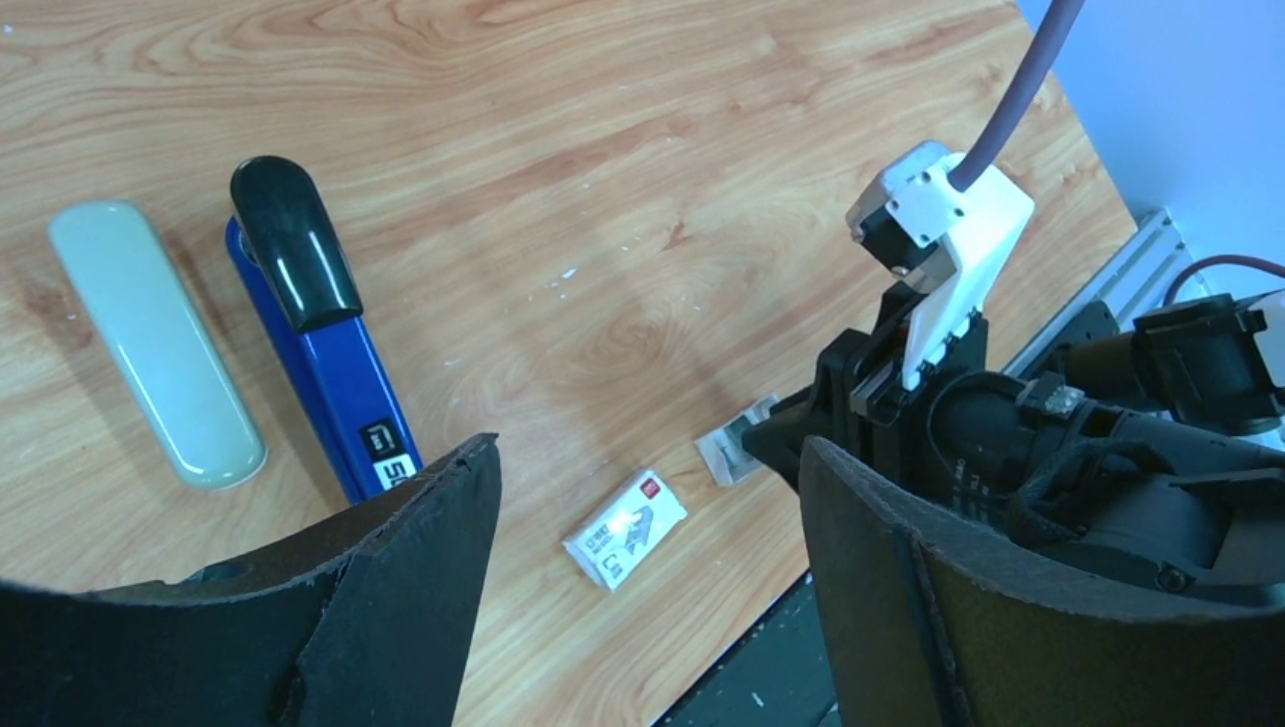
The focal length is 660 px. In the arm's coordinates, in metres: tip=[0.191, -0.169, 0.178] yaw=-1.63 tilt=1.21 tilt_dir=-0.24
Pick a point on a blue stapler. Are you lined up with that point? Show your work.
Blue stapler: pixel (282, 241)
Going straight down, the gripper lands at: (483, 500)
Offset right in the image ≈ -0.090 m
Offset up in the image ≈ 0.080 m
Image right, in the arm's axes = (cos(yaw), sin(yaw)) = (cos(-1.63), sin(-1.63)) = (-0.059, -0.998)
Image up, in the arm's axes = (-sin(yaw), cos(yaw)) = (0.998, -0.059)
Move = offset right × image right + offset up × image up = -0.090 × (-0.059, -0.998) + 0.080 × (0.998, -0.059) = (0.085, 0.085) m
Target = tip + move = (0.191, -0.169) + (0.085, 0.085) = (0.276, -0.084) m
Length of the move = √(0.085² + 0.085²) = 0.120 m
Lined up (within 0.02 m)? 0.120 ≥ 0.02, so no
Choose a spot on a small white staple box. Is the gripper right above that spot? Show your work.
Small white staple box: pixel (622, 530)
Going straight down, the gripper lands at: (483, 500)
Offset right in the image ≈ 0.063 m
Offset up in the image ≈ -0.012 m
Image right, in the arm's axes = (cos(yaw), sin(yaw)) = (cos(-1.63), sin(-1.63)) = (-0.059, -0.998)
Image up, in the arm's axes = (-sin(yaw), cos(yaw)) = (0.998, -0.059)
Move = offset right × image right + offset up × image up = 0.063 × (-0.059, -0.998) + (-0.012) × (0.998, -0.059) = (-0.016, -0.062) m
Target = tip + move = (0.191, -0.169) + (-0.016, -0.062) = (0.175, -0.231) m
Length of the move = √((-0.016)² + (-0.062)²) = 0.064 m
Lined up (within 0.02 m)? 0.064 ≥ 0.02, so no
